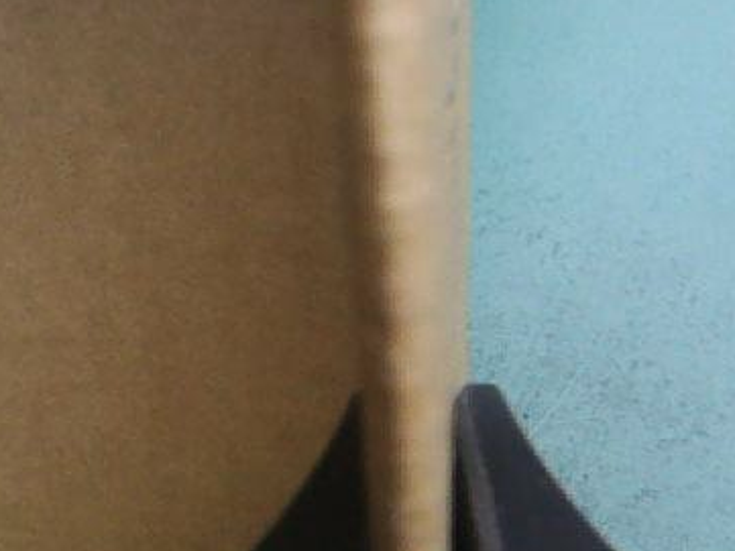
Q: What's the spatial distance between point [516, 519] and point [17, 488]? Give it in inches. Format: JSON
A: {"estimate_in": 5.1}
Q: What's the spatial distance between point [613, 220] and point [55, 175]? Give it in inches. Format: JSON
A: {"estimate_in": 11.5}
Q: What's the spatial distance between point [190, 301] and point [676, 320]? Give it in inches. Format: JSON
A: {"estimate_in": 10.8}
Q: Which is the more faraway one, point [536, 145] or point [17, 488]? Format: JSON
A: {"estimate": "point [536, 145]"}
